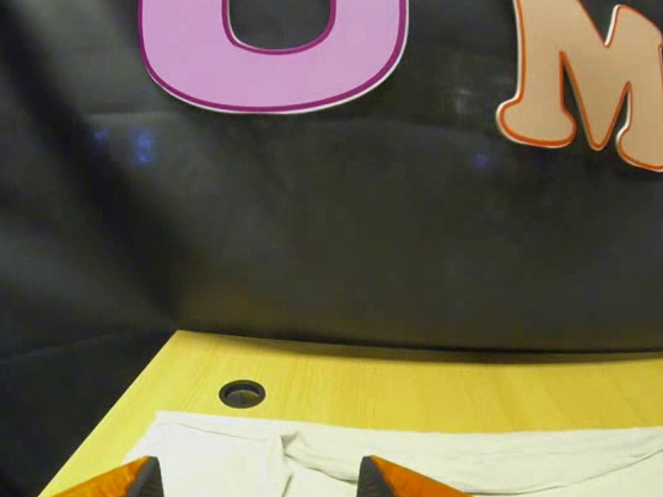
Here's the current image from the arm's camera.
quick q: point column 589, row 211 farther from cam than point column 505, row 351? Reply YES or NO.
NO
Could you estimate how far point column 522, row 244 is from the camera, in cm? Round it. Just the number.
34
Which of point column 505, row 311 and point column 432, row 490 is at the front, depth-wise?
point column 432, row 490
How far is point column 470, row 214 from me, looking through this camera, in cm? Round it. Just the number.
33
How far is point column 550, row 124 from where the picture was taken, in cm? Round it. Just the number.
29
